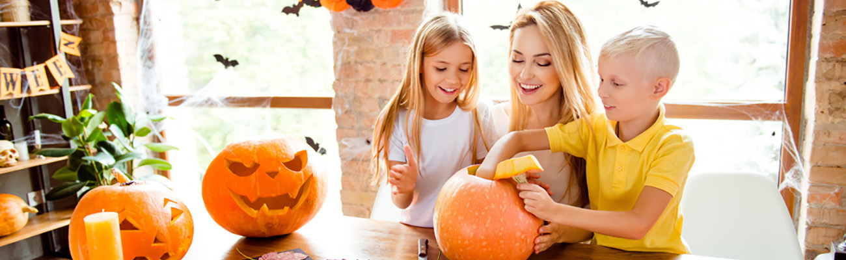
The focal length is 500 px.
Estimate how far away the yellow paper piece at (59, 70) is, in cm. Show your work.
Edges: (49, 58), (62, 83)
Actual span ≈ 16.3 cm
Span in pixels = √((62 - 49)² + (83 - 58)²) = 28 px
Distance from the camera = focal length · actual span / span in pixels = 500 · 16.3 / 28 = 291.1 cm
